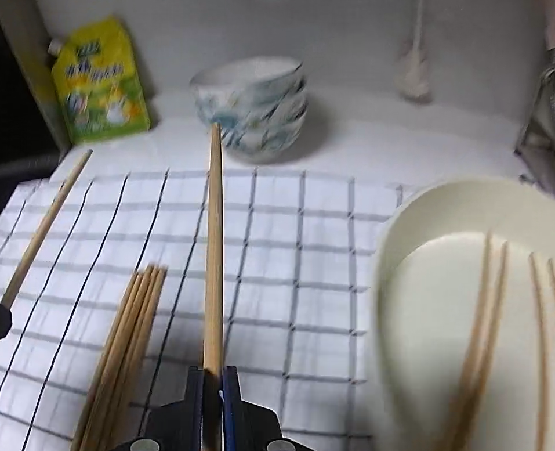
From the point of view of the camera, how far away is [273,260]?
308mm

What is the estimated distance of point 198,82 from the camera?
36.7 centimetres

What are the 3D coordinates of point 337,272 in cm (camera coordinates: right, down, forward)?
(5.2, 3.8, 29.9)

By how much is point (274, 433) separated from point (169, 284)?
228mm

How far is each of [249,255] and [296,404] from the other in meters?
0.14

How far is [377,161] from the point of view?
1.366 ft

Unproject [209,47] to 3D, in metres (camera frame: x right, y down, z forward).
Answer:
(-0.076, -0.238, 0.425)

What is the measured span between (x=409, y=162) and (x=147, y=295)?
1.101 feet

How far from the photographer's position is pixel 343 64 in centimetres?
43.1

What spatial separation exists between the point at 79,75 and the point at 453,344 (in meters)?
0.53

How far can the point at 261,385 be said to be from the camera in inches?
9.11

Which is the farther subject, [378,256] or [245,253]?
[245,253]

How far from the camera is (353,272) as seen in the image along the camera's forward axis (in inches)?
11.82

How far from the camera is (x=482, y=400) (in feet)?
0.64

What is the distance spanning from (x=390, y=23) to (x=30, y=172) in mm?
539

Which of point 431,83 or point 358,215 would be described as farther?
point 431,83

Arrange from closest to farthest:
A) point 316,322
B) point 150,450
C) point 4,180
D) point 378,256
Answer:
point 150,450 < point 378,256 < point 316,322 < point 4,180

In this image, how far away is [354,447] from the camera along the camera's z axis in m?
0.20

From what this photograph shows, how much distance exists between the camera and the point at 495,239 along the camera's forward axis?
0.29 m

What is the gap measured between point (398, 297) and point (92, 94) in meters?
0.46

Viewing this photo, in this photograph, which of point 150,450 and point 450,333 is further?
point 450,333

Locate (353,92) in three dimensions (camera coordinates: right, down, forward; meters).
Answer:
(0.107, -0.181, 0.455)

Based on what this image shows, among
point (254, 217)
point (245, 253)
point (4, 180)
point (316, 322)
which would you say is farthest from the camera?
point (4, 180)
